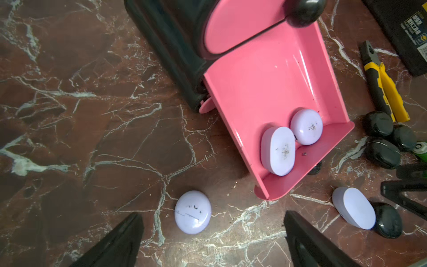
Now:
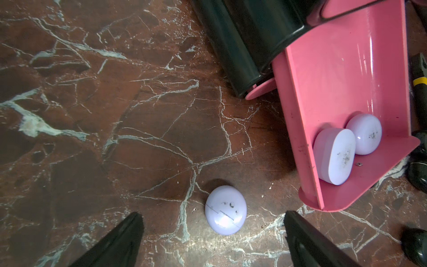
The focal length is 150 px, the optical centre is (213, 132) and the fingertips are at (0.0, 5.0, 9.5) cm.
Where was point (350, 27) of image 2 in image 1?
[279, 37]
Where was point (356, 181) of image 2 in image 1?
[301, 169]
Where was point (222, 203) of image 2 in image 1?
[187, 206]
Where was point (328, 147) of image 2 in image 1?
[268, 145]
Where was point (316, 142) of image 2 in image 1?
[262, 141]
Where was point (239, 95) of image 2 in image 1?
[194, 111]
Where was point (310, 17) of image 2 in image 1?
[204, 55]
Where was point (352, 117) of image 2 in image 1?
[294, 114]
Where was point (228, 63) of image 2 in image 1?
[179, 86]
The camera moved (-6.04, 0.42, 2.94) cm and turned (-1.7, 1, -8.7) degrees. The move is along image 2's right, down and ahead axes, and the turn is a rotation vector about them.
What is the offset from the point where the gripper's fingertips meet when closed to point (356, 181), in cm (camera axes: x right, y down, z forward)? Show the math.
In image 1: (301, 169)
Lens distortion: small
With the camera's turn undone = (301, 169) rotated by (1.7, -1, 8.7) degrees = (291, 176)
Shift in x = 291 - 356 = -65 px
Pixels from centre = 291 - 213 = 78 px
Depth = (focal length * move right - pixels from centre * move ahead) / shift = (150 * (-6.04) - 78 * 2.94) / (-65) = (-906 - 229.32) / (-65) = -1135.32 / (-65) = 17.5 cm
Right of the camera: about 16.8 cm
Down from the camera: about 5.3 cm
Offset = (right, down, depth) - fingertips = (16.8, 5.3, 17.5) - (0.0, 5.0, 9.5) = (16.8, 0.3, 8.0) cm
If I closed now, would that point be between the fingertips? no
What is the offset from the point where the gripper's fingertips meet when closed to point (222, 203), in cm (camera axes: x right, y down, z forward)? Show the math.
In image 1: (187, 206)
Lens distortion: small
With the camera's turn undone = (187, 206) rotated by (1.7, -1, 8.7) degrees = (174, 196)
Shift in x = 174 - 222 = -48 px
Pixels from centre = 174 - 213 = -39 px
Depth = (focal length * move right - pixels from centre * move ahead) / shift = (150 * (-6.04) - (-39) * 2.94) / (-48) = (-906 - (-114.66)) / (-48) = -791.34 / (-48) = 16.5 cm
Right of the camera: about 1.0 cm
Down from the camera: about 7.3 cm
Offset = (right, down, depth) - fingertips = (1.0, 7.3, 16.5) - (0.0, 5.0, 9.5) = (1.0, 2.3, 7.0) cm
If I closed now, would that point be between the fingertips? no
